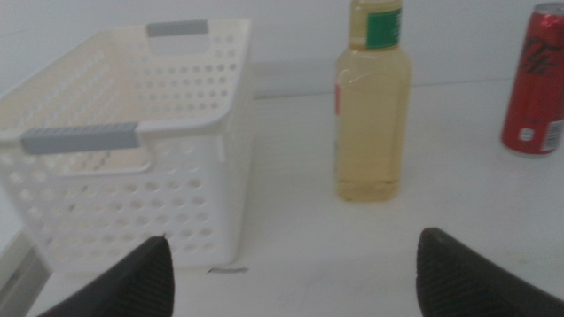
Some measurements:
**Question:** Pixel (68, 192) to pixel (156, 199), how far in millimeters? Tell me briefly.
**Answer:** Looks like 60 millimetres.

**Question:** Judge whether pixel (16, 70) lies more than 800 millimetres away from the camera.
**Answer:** No

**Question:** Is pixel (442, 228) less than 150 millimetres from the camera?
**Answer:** No

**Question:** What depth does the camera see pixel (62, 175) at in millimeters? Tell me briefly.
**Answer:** Approximately 270 millimetres.

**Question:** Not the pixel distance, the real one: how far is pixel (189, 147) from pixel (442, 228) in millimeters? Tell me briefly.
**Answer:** 234 millimetres

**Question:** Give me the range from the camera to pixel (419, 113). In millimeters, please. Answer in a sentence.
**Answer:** Its depth is about 551 millimetres.

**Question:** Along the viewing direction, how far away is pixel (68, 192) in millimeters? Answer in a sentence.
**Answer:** I'd estimate 279 millimetres.

